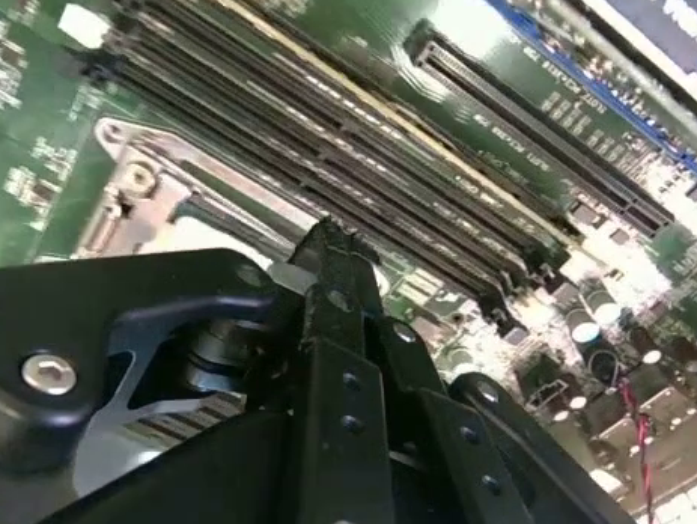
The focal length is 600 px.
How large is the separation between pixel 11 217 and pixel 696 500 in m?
0.24

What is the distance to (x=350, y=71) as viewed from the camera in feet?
0.53

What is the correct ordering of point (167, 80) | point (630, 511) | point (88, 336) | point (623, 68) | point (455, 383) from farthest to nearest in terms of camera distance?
point (630, 511)
point (167, 80)
point (455, 383)
point (623, 68)
point (88, 336)

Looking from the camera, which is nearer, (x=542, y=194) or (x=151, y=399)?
(x=151, y=399)

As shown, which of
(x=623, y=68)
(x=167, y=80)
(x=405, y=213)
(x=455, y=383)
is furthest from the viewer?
(x=405, y=213)

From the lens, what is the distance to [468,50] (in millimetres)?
161

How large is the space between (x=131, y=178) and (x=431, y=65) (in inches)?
3.47

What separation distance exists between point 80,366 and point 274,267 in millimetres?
62

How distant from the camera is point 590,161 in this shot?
16.8 cm

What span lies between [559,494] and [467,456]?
23 mm

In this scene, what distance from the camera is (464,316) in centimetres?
20.8

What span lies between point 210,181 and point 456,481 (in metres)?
0.12

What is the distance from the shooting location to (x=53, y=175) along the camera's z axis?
0.17 m

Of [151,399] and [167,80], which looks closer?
[151,399]

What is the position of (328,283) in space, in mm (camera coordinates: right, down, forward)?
(-4, 5, 125)

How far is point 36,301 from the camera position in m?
0.07

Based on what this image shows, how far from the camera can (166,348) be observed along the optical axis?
0.332 feet

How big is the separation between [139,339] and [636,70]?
3.36 inches

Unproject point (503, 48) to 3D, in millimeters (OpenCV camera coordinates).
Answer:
(40, -55, 161)

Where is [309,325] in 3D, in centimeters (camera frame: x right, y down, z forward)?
(-0.7, 1.1, 10.6)

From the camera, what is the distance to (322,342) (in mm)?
98

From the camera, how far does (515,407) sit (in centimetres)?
11.9

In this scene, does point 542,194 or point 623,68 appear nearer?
point 623,68
